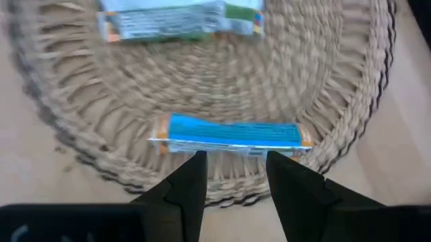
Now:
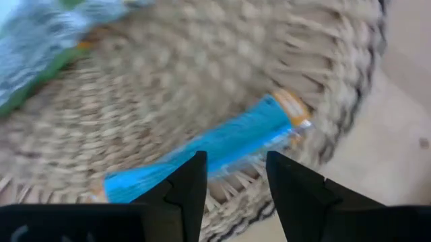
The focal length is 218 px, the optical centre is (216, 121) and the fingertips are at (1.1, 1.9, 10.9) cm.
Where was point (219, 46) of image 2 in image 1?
[280, 82]
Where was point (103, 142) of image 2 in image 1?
[179, 93]
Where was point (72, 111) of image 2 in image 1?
[175, 65]
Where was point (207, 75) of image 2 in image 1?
[263, 93]
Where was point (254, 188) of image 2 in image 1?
[251, 179]
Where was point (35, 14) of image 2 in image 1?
[209, 9]
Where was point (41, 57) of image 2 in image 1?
[190, 28]
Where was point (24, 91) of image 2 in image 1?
[166, 38]
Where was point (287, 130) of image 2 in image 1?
[298, 147]
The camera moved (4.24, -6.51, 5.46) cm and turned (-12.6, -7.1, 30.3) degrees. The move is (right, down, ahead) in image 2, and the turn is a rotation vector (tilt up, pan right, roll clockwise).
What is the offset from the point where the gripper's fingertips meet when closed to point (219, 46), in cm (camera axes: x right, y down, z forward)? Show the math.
Same point in image 1: (280, 82)
Lens distortion: small
Without the rotation = (280, 82) rotated by (12.6, 7.1, -30.3) degrees = (270, -10)
Shift in y = -10 - 46 = -56 px
Pixels from centre = -10 - 121 = -131 px
Depth = (focal length · move down - pixels from centre · move ahead) / shift = (218 · (-6.51) - (-131) · 5.46) / (-56) = (-1419.18 - (-715.26)) / (-56) = -703.92 / (-56) = 12.6 cm
Right of the camera = (x - centre x) · depth / focal length = (219 - 216) · 12.6 / 218 = 0.2 cm
Down from the camera = (y - centre y) · depth / focal length = (46 - 121) · 12.6 / 218 = -4.3 cm
Offset = (right, down, depth) - fingertips = (0.2, -4.3, 12.6) - (1.1, 1.9, 10.9) = (-0.9, -6.2, 1.7) cm
Between the fingers? no
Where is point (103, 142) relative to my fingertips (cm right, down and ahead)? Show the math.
Same point in image 1: (179, 93)
Lens distortion: small
Without the rotation = (179, 93) rotated by (12.6, 7.1, -30.3) degrees = (182, 62)
Shift in y = 62 - 142 = -80 px
Pixels from centre = 62 - 121 = -59 px
Depth = (focal length · move down - pixels from centre · move ahead) / shift = (218 · (-6.51) - (-59) · 5.46) / (-80) = (-1419.18 - (-322.14)) / (-80) = -1097.04 / (-80) = 13.7 cm
Right of the camera = (x - centre x) · depth / focal length = (103 - 216) · 13.7 / 218 = -7.1 cm
Down from the camera = (y - centre y) · depth / focal length = (142 - 121) · 13.7 / 218 = 1.3 cm
Offset = (right, down, depth) - fingertips = (-7.1, 1.3, 13.7) - (1.1, 1.9, 10.9) = (-8.2, -0.6, 2.8) cm
Between the fingers? no
